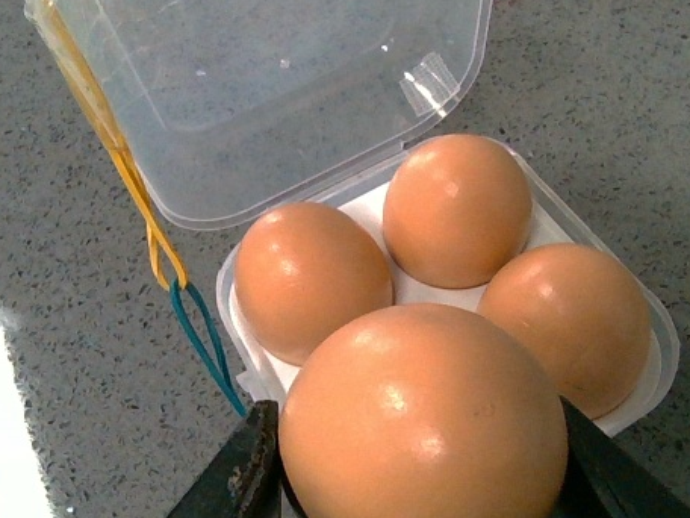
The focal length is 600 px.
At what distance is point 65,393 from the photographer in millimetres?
198

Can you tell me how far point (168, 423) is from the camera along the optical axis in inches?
7.41

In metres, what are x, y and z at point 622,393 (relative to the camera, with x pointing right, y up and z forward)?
(0.064, -0.031, 0.137)

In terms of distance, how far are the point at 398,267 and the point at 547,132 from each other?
10.6cm

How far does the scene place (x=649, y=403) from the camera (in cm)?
14.0

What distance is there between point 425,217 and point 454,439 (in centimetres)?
9.3

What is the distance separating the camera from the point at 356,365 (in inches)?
3.18

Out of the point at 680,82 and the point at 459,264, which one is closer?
the point at 459,264

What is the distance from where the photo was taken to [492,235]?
15.7 cm

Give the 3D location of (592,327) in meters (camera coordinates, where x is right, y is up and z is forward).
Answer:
(0.055, -0.015, 0.132)

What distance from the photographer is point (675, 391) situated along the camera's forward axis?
178 millimetres

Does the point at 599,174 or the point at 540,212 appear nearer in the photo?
the point at 540,212

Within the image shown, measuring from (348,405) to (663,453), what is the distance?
13.4cm

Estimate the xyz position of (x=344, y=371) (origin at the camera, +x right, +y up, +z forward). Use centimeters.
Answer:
(0.0, -1.5, 8.1)

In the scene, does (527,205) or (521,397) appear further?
(527,205)

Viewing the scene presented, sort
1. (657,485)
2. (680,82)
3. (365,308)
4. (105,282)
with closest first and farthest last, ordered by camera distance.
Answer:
(657,485)
(365,308)
(105,282)
(680,82)

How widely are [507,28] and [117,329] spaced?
21.3cm

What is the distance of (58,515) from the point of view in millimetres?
176

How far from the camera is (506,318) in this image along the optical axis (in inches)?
5.49

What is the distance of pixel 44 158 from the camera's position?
0.843 feet

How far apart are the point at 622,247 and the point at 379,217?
0.298 feet

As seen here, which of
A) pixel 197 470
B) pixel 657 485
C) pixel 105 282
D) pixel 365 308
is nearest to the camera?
pixel 657 485
